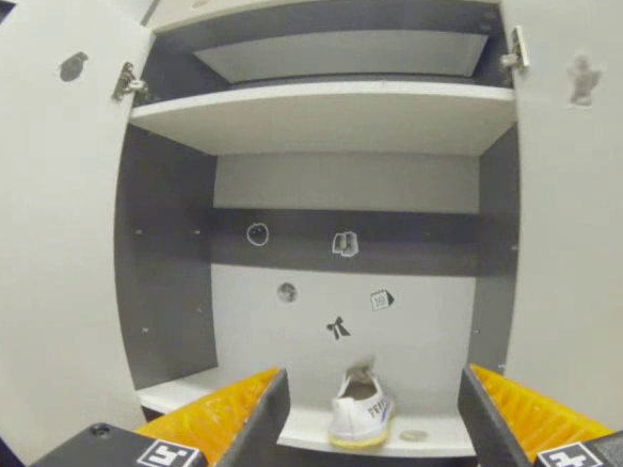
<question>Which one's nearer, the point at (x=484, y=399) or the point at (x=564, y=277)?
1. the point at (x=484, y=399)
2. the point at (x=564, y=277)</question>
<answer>1</answer>
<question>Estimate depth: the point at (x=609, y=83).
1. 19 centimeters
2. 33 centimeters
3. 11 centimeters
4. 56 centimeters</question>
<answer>3</answer>
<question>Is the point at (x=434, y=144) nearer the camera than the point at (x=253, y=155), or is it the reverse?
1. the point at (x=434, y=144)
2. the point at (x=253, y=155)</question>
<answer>1</answer>
